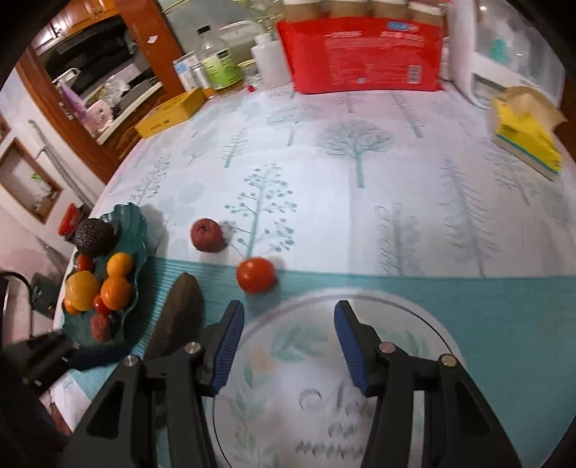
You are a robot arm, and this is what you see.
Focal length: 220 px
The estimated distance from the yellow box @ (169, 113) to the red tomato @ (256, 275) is 467 mm.
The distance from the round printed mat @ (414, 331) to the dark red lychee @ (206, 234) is 181 mm.
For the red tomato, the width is 29 mm.
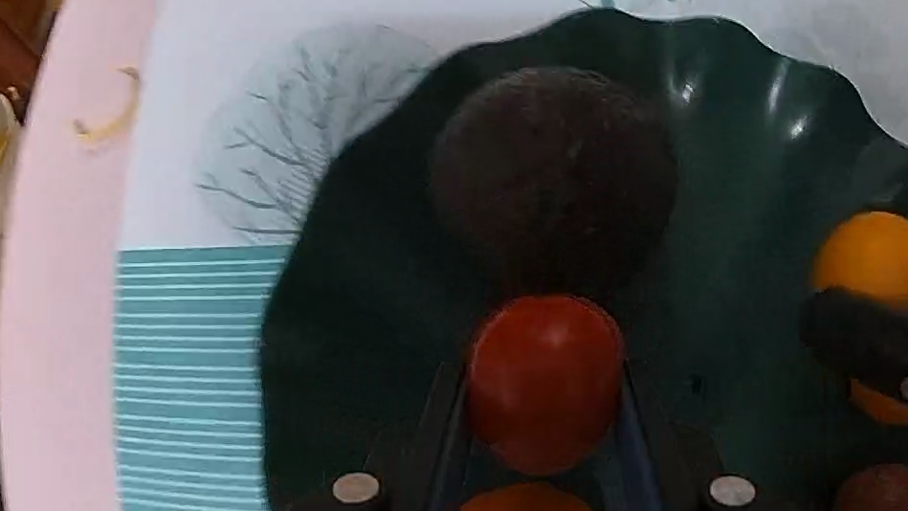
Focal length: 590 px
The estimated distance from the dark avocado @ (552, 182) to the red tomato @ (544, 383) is 44 mm.
